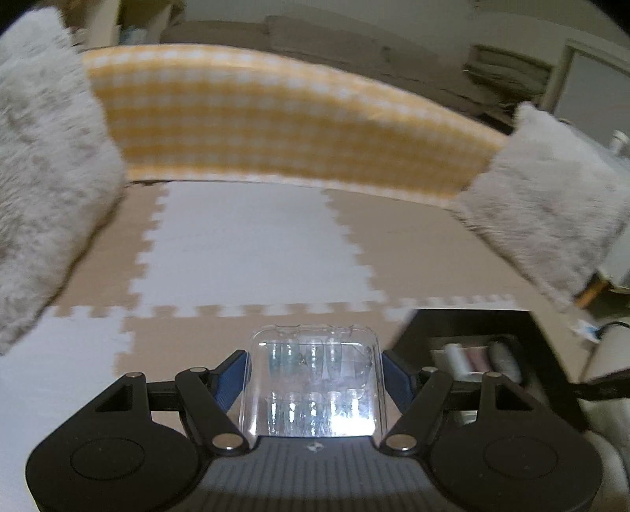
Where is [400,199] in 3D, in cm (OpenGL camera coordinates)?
(18.5, 19.0, -59.5)

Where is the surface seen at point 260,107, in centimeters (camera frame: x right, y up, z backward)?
(-8.3, 27.5, -38.3)

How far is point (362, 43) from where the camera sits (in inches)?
50.72

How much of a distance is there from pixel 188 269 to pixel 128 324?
0.322 feet

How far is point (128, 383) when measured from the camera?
0.265ft

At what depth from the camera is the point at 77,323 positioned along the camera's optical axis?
22.5cm

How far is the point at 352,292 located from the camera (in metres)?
0.353

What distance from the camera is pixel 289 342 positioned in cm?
15.1

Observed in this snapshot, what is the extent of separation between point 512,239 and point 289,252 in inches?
18.20

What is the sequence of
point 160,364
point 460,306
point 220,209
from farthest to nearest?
1. point 220,209
2. point 460,306
3. point 160,364

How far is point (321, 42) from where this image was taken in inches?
45.86

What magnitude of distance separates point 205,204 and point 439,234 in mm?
426

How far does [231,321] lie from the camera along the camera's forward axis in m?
0.282

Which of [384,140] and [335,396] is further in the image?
[384,140]

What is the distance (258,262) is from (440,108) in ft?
1.511

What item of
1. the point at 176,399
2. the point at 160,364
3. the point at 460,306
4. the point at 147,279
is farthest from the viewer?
the point at 460,306

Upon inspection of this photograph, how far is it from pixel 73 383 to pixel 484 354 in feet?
1.460

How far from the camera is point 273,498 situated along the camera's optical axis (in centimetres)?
4.4

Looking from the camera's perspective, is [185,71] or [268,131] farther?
[268,131]

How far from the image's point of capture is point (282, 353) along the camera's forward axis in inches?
5.74

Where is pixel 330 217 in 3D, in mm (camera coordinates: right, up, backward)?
(26, 112, -467)

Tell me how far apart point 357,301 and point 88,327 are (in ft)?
0.982

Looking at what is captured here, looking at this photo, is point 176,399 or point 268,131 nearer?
point 176,399
